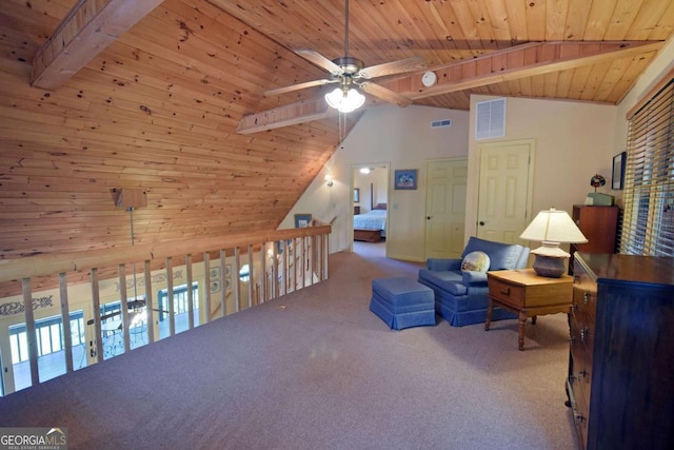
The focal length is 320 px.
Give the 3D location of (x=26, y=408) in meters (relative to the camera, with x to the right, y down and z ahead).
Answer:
(-1.85, 1.09, 1.94)

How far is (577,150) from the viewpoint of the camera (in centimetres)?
410

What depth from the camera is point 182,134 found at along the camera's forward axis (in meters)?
4.05

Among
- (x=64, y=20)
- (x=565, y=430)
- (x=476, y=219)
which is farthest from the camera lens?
(x=476, y=219)

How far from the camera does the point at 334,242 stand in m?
7.46

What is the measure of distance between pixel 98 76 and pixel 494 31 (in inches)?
136

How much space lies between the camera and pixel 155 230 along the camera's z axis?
5262mm

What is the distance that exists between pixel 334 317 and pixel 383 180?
8421 millimetres

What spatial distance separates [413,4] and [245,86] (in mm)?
2276

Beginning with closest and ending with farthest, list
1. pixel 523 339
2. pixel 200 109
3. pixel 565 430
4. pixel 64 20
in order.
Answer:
pixel 565 430 < pixel 64 20 < pixel 523 339 < pixel 200 109

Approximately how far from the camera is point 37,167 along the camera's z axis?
3334mm

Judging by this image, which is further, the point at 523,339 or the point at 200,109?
the point at 200,109

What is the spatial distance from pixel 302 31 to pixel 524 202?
3592 mm

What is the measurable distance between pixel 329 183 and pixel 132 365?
543 centimetres

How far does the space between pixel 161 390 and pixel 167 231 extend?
3868 millimetres

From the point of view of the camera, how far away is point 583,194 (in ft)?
13.5

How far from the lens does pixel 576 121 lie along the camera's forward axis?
4062 mm

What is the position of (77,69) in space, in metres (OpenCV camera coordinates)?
(-1.97, -1.19, 2.47)

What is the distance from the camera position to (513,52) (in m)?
3.05

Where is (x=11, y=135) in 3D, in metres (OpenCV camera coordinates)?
(-2.95, -0.81, 2.94)

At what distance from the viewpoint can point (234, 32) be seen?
10.4ft

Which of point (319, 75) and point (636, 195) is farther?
point (319, 75)

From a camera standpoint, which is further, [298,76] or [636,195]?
[298,76]
